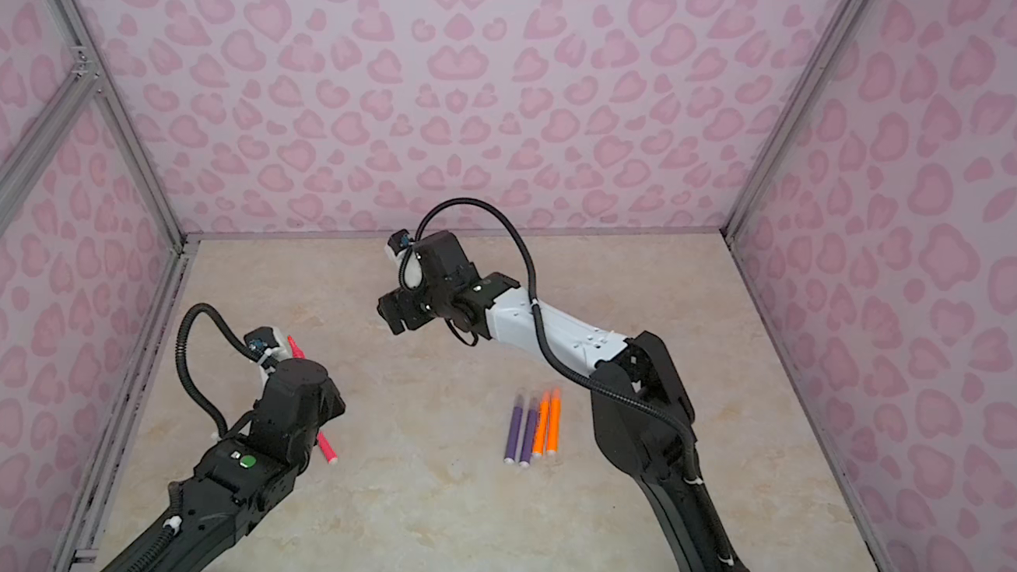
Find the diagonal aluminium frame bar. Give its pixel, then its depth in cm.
(71, 100), 87.1 cm
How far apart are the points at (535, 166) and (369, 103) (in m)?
0.34
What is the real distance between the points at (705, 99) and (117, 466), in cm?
117.5
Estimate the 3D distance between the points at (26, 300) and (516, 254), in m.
0.70
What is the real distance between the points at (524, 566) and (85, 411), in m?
0.74
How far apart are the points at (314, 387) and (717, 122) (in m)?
0.89
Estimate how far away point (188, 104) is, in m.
1.03
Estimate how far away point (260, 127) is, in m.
1.07
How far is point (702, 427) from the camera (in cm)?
95.4
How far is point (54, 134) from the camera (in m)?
0.82
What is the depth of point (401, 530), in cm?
85.4
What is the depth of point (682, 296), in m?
1.13
